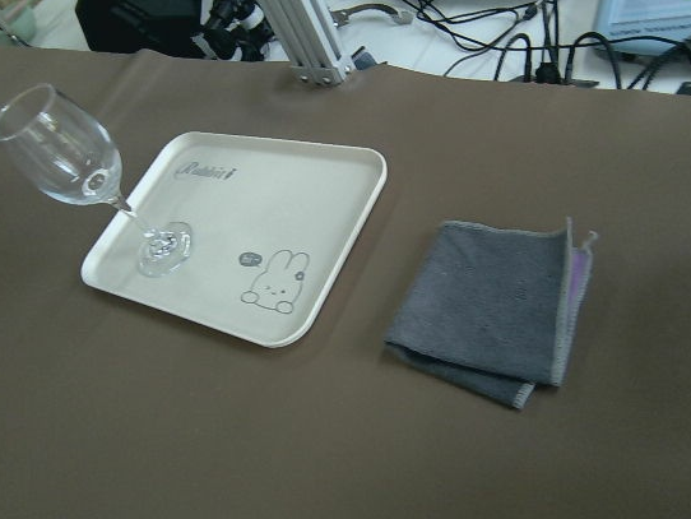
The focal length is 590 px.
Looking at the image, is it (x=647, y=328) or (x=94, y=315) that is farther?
(x=94, y=315)

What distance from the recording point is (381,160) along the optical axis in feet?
1.832

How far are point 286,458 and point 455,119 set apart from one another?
1.138 ft

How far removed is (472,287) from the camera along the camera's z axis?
440 millimetres

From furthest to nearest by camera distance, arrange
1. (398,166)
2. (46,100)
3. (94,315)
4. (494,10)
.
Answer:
1. (494,10)
2. (94,315)
3. (398,166)
4. (46,100)

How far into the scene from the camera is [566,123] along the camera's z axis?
0.517 metres

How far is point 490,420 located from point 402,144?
286 millimetres

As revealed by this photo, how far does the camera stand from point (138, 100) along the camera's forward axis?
2.675 feet

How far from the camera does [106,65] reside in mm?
910

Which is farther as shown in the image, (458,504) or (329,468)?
(329,468)

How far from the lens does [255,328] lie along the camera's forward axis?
1.684 ft

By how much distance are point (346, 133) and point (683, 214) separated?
12.65 inches

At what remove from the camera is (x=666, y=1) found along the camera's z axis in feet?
2.292

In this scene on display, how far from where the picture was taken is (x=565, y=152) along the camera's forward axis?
0.501 m

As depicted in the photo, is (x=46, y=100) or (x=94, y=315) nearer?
(x=46, y=100)

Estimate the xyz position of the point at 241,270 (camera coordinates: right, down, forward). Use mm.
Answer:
(-99, 11, 559)

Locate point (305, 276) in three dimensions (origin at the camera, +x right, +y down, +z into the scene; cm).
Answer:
(-3.6, 1.5, 52.7)

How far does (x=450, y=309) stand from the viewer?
1.428 ft

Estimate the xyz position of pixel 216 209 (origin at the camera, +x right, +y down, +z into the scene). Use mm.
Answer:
(-137, -53, 623)

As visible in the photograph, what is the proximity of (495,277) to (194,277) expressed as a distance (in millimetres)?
295

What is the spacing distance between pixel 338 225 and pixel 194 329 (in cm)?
16.5

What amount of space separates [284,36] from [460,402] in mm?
442

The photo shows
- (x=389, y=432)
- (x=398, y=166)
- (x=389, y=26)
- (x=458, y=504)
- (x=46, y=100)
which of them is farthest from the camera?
(x=389, y=26)
